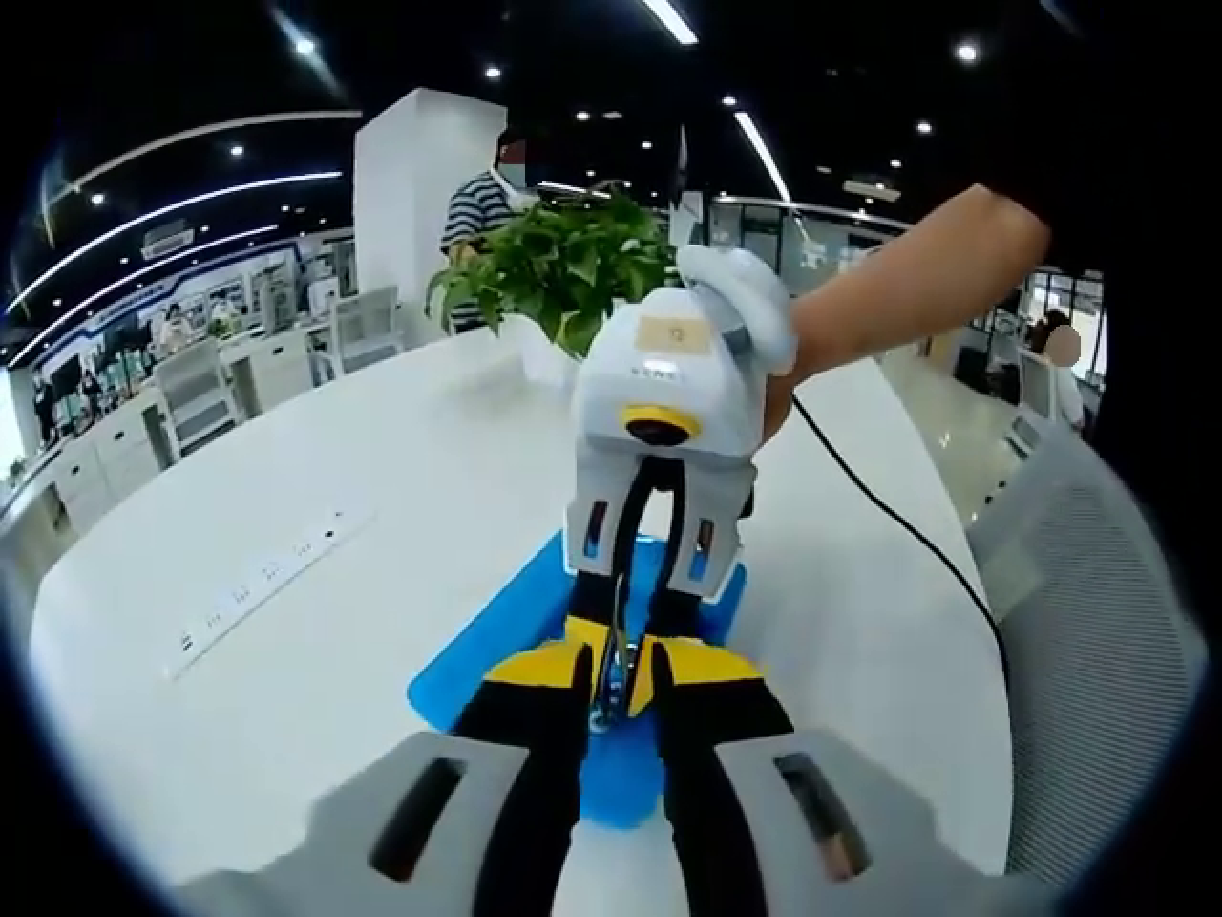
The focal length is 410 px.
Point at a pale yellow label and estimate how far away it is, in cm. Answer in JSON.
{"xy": [659, 335], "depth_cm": 12.8}
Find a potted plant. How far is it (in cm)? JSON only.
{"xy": [569, 258], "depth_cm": 49.0}
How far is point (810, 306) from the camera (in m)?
0.207
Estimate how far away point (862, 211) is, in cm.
438.3
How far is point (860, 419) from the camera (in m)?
0.572
